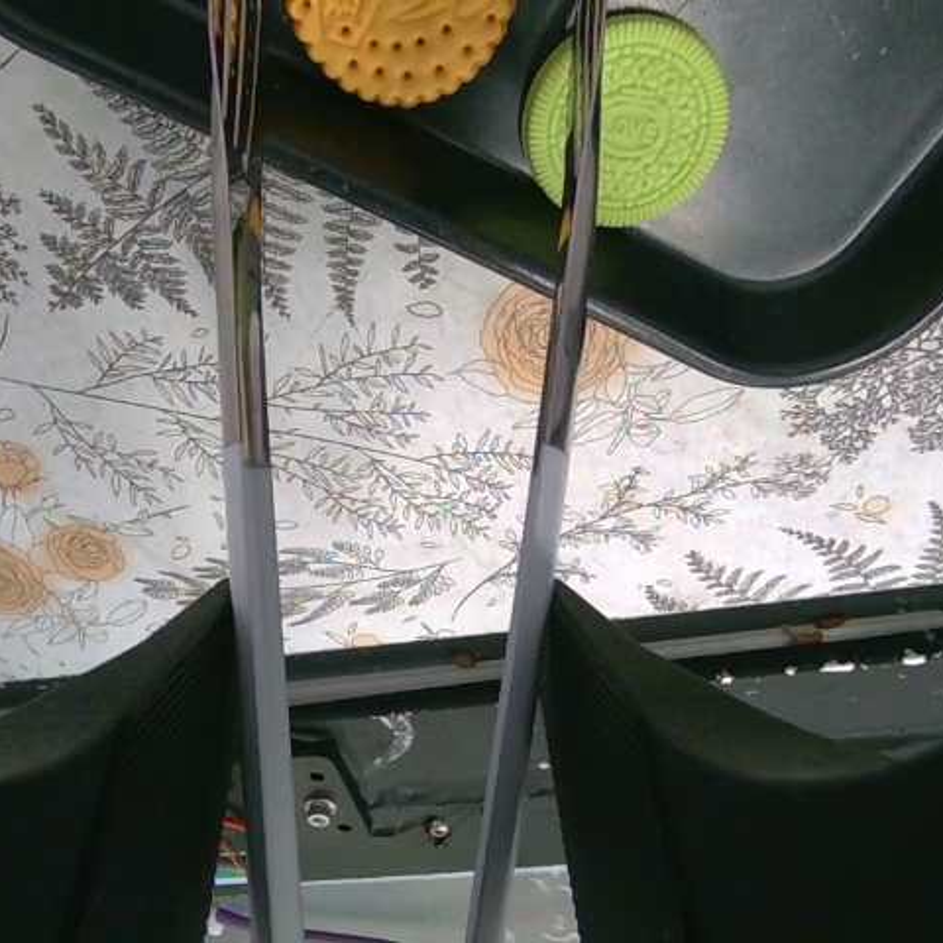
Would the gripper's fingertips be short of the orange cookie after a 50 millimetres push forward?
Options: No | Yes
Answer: Yes
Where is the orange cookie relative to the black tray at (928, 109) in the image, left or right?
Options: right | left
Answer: left
